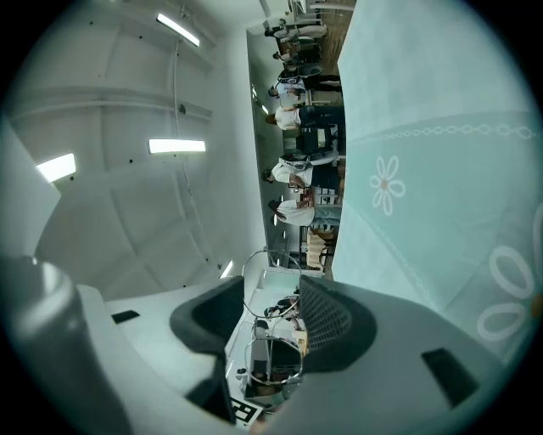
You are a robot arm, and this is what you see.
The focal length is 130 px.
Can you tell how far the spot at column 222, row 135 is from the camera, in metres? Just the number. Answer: 3.047
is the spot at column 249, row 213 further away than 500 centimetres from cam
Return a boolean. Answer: false
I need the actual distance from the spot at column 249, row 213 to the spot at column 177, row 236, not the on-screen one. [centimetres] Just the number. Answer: 209.8
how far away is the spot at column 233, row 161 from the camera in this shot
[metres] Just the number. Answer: 3.324
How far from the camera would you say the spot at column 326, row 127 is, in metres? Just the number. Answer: 2.113
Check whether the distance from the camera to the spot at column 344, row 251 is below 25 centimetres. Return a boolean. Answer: false
